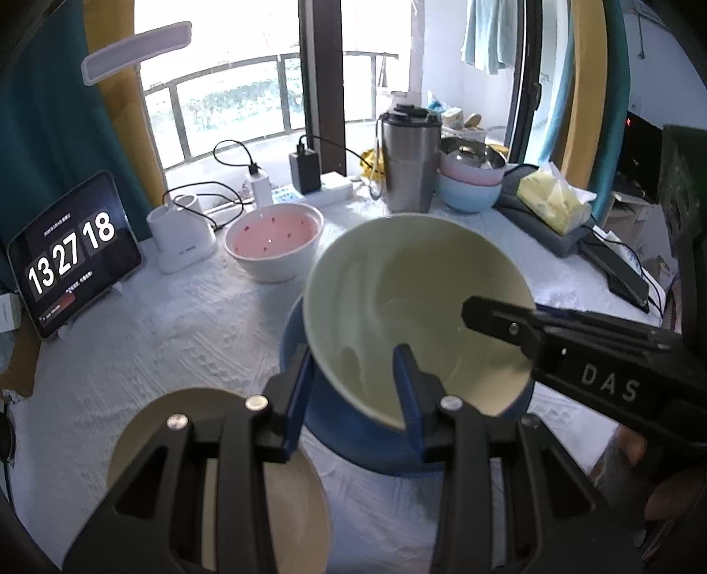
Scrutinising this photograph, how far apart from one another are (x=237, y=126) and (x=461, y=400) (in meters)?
2.058

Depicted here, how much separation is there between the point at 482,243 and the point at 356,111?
2288 mm

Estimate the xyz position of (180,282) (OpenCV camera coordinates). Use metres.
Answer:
(-0.233, -0.003, 0.316)

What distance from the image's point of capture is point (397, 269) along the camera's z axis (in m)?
0.170

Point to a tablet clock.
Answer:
(66,261)

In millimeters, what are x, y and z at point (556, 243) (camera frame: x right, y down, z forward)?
(319, -64, 330)

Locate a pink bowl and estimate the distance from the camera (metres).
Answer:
(274, 239), 0.354 metres

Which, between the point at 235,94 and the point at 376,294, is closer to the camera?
the point at 376,294

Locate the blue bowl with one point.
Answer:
(354,437)

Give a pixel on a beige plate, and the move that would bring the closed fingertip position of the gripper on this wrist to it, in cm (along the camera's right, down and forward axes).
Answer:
[294,507], offset (-3.8, 11.7, 0.4)

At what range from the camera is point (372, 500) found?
153 millimetres

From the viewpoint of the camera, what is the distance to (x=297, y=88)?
1.539 m

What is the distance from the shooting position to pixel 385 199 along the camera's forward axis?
42.4 cm

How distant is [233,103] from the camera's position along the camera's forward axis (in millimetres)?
1421

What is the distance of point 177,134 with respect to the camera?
133.1cm

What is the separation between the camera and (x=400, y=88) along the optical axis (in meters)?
1.812

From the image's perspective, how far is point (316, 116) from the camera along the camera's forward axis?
19.33 inches

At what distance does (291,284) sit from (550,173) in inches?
17.96

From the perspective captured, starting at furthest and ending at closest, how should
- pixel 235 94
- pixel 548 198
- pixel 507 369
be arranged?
pixel 235 94 > pixel 548 198 > pixel 507 369

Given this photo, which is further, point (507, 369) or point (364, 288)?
point (364, 288)

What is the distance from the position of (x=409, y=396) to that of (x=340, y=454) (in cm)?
6.1
